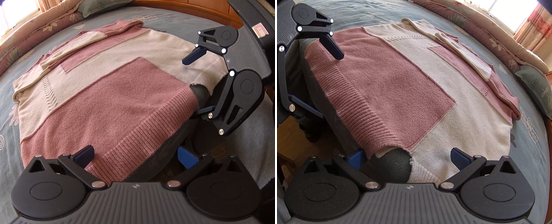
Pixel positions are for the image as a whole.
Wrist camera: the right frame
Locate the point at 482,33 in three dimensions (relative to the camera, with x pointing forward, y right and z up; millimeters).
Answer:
(694, 544, 640)

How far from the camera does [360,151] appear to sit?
0.408ft

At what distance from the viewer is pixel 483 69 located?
1.057ft

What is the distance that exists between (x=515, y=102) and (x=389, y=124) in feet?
1.389

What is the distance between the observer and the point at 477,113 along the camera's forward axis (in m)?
0.220

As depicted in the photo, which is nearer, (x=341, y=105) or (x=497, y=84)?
(x=341, y=105)

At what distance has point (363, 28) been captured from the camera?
0.249 metres

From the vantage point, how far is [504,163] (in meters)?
0.072

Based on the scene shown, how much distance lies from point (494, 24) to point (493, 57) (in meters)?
0.351

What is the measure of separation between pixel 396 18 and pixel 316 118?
0.477 meters

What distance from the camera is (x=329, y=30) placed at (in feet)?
0.422

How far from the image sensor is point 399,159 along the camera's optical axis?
13.5cm

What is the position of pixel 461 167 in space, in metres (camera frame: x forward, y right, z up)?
(0.108, 0.049, -0.046)

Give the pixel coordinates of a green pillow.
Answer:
(535, 85)

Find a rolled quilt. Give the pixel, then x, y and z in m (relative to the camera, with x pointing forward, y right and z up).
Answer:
(483, 26), at (0.664, 0.559, 0.703)

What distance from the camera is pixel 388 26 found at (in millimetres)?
300

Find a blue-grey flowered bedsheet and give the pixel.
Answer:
(535, 155)

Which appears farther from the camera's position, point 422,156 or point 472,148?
point 472,148

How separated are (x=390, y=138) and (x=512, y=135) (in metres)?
0.295

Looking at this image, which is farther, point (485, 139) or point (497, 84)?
point (497, 84)
